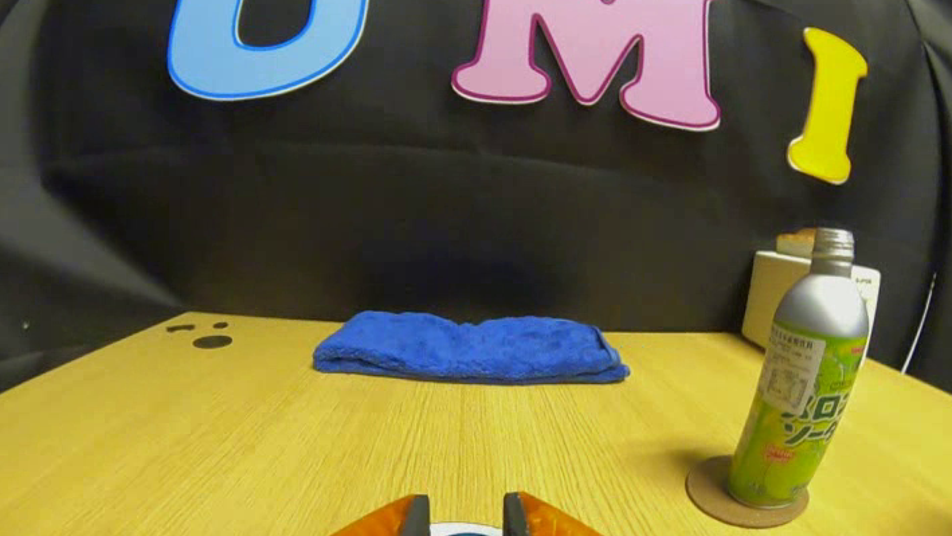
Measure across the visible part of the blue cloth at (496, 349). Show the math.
Real size ≈ 33.7 cm
Endpoints: (321, 344), (617, 354)
Apparent size = √((617 − 321)² + (354 − 344)²) = 296 px
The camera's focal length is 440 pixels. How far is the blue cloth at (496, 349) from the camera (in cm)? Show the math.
Distance from the camera = focal length × real size ÷ apparent size = 440 × 33.7 ÷ 296 = 50.1 cm
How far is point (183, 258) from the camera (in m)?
0.57
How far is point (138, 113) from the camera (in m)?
0.43
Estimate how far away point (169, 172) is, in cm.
49.5
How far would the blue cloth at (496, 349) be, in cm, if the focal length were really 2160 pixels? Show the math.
Distance from the camera = focal length × real size ÷ apparent size = 2160 × 33.7 ÷ 296 = 245.9 cm
